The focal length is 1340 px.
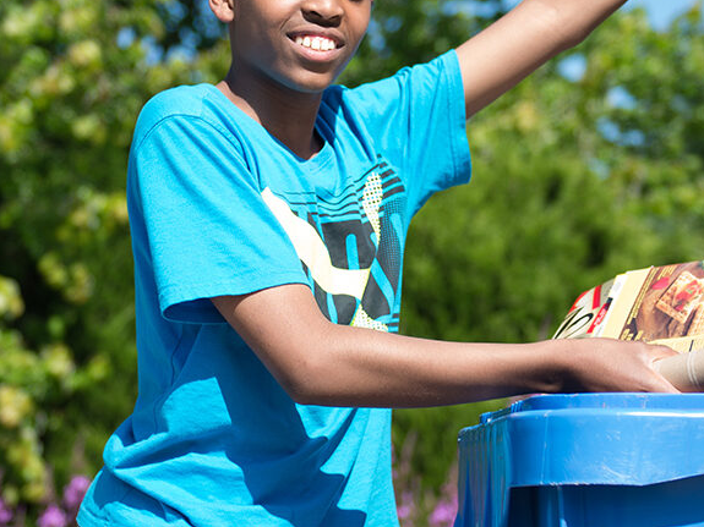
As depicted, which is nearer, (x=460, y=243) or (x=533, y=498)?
(x=533, y=498)

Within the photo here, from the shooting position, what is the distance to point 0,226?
5660mm

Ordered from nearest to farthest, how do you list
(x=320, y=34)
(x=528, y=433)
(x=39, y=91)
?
1. (x=528, y=433)
2. (x=320, y=34)
3. (x=39, y=91)

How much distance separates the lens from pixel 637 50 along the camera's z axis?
857 cm

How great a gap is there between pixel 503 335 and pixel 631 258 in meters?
0.79

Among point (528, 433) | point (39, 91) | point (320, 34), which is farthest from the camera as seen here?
point (39, 91)

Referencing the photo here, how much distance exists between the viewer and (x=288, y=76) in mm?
1898

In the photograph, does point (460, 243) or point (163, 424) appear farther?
point (460, 243)

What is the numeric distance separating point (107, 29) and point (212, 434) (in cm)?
370

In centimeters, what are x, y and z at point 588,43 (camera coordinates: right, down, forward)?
(150, -140, 863)

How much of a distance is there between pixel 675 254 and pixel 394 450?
2.05m

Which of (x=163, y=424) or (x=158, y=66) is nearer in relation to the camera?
(x=163, y=424)

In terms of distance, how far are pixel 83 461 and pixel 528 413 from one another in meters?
3.12

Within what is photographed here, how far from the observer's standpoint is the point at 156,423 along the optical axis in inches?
70.8

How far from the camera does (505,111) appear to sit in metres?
8.07

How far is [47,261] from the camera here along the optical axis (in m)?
5.31

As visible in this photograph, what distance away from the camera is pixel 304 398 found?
1620 millimetres

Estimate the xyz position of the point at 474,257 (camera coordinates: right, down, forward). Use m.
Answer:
(0.49, -0.03, 5.48)

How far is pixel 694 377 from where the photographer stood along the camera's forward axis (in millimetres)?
1587

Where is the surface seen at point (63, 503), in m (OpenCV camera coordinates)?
(-1.12, 0.93, 5.12)

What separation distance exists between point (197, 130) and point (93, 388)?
3634mm

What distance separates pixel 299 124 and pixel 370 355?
536mm

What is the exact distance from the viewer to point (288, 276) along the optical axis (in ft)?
5.46
